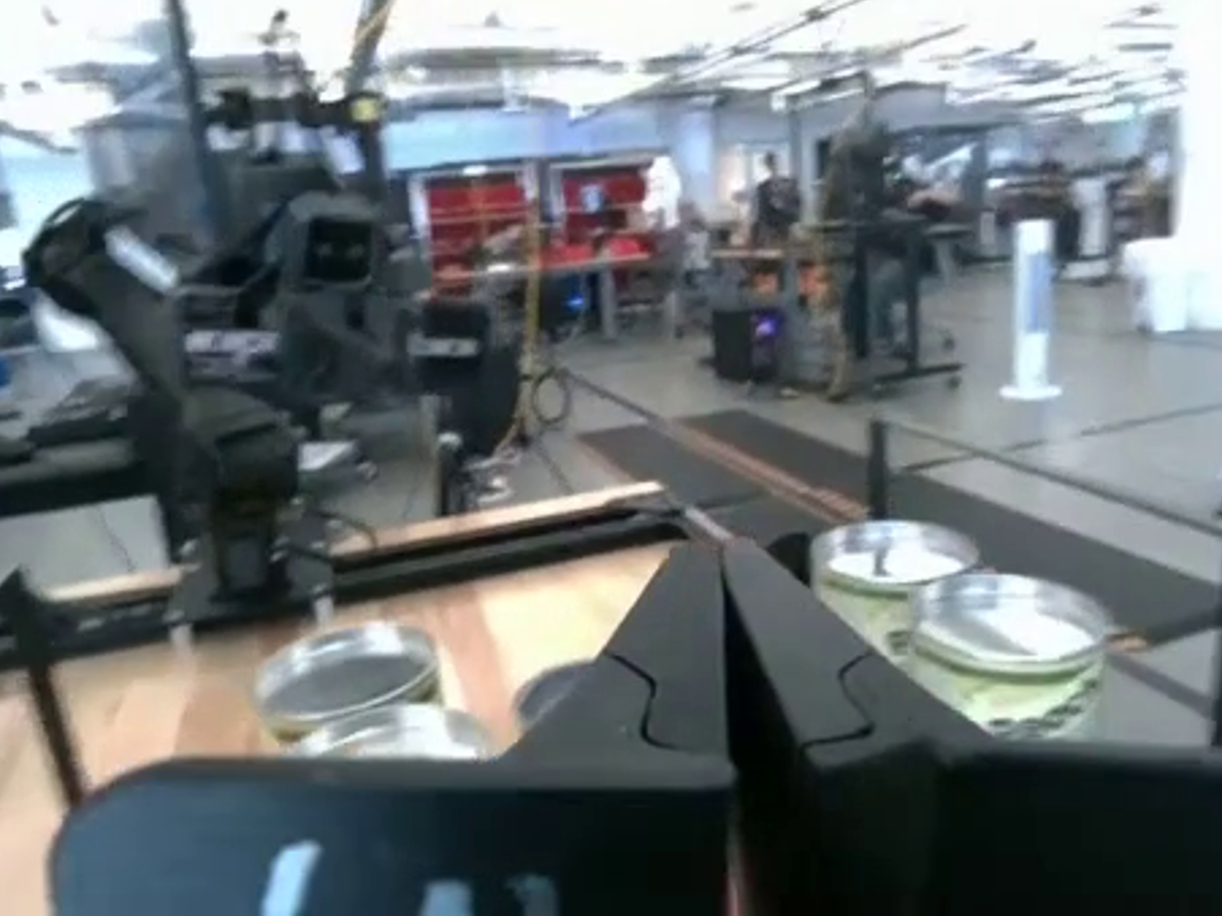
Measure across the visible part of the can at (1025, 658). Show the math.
Real span ≈ 6.3 cm
Opposite edges: (910, 641), (1101, 670)
Apparent span = √((1101 − 910)² + (670 − 641)²) = 193 px
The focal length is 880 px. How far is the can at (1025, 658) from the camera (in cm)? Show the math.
Distance = focal length × real span ÷ apparent span = 880 × 6.3 ÷ 193 = 28.7 cm
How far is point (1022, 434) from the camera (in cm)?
416.0
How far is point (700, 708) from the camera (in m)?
0.07
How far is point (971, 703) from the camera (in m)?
0.30
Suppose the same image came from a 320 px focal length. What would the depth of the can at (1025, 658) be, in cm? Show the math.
Distance = focal length × real span ÷ apparent span = 320 × 6.3 ÷ 193 = 10.4 cm
